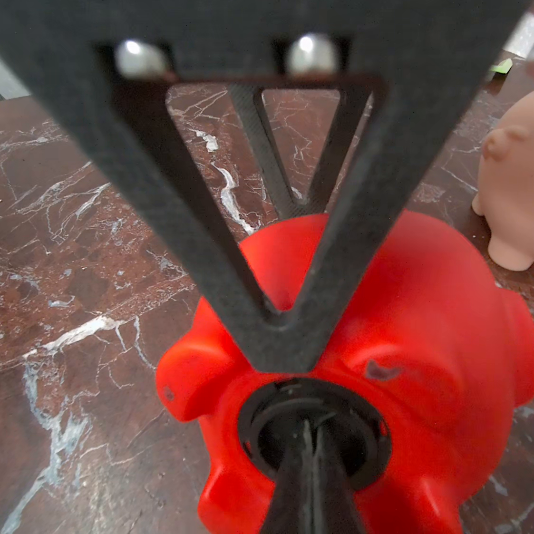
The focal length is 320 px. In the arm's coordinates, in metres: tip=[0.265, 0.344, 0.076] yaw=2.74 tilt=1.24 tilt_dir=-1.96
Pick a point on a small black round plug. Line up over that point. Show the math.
Small black round plug: pixel (367, 444)
Going straight down, the gripper lands at: (310, 434)
Offset right in the picture ≈ 0.015 m
Offset up in the picture ≈ -0.005 m
Picture right, in the arm's axes = (cos(yaw), sin(yaw)) = (cos(2.74), sin(2.74)) = (-0.920, 0.391)
Picture up, in the arm's axes = (-sin(yaw), cos(yaw)) = (-0.391, -0.920)
Move = offset right · picture right + offset up · picture up = 0.015 · (-0.920, 0.391) + (-0.005) · (-0.391, -0.920) = (-0.012, 0.010) m
New position = tip + move = (0.265, 0.344) + (-0.012, 0.010) = (0.253, 0.354) m
Distance to move = √((-0.012)² + 0.010²) = 0.016 m
Lined up to begin with (within 0.02 m)? 0.016 < 0.02, so yes
